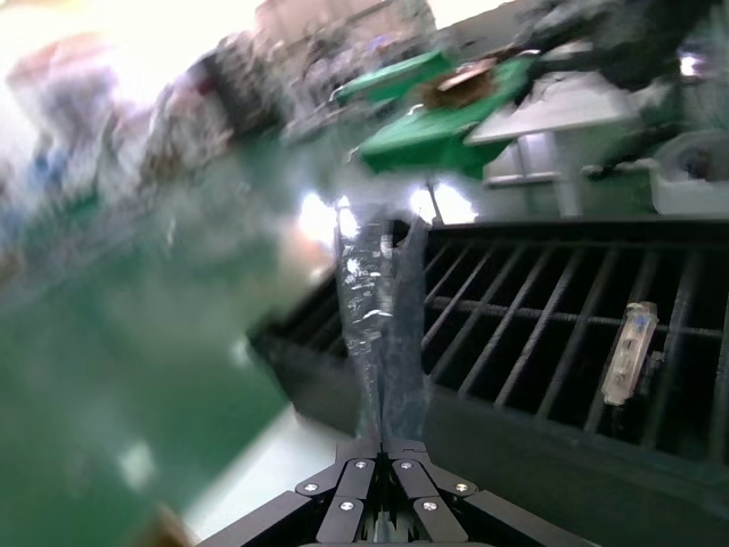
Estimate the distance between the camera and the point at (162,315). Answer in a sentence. Seen from the camera, the point at (162,315) lies at a depth of 335cm.
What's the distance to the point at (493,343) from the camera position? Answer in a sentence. The point at (493,343) lies at roughly 47cm from the camera.
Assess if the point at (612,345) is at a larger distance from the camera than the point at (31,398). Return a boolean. False
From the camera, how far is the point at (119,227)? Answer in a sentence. Looking through the camera, the point at (119,227) is about 602cm away.
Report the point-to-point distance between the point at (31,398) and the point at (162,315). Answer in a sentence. The point at (31,398) and the point at (162,315) sit about 97cm from each other.
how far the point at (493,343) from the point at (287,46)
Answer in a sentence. As the crow flies, the point at (493,343) to the point at (287,46) is 676cm.
